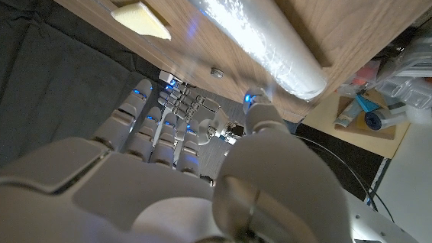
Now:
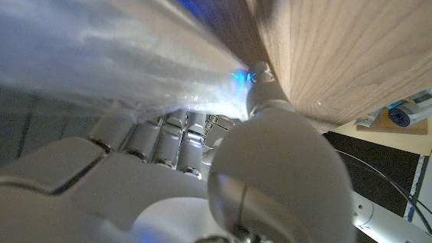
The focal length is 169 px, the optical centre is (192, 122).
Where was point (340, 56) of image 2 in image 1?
[310, 9]
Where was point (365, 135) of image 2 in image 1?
[341, 134]
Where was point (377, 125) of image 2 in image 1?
[353, 126]
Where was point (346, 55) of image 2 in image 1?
[314, 7]
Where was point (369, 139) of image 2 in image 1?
[343, 138]
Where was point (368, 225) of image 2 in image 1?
hidden
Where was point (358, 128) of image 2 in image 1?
[336, 127]
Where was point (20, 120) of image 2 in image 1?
[2, 65]
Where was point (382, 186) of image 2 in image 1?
[348, 180]
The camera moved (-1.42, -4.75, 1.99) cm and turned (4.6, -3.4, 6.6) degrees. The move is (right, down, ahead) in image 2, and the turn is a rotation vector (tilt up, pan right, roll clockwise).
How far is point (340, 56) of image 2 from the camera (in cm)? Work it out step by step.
Same point in image 1: (310, 9)
Lens distortion: small, but non-square pixels can throw off triangulation
Depth ~ 14.0 cm
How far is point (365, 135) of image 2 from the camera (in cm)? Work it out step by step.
Same point in image 1: (341, 134)
Lens distortion: small
Without the rotation = (341, 134) rotated by (-4.6, 3.4, -6.6) degrees = (362, 130)
Parallax in y = 130 - 135 = -5 px, too small to triangulate
Depth ~ 164.6 cm
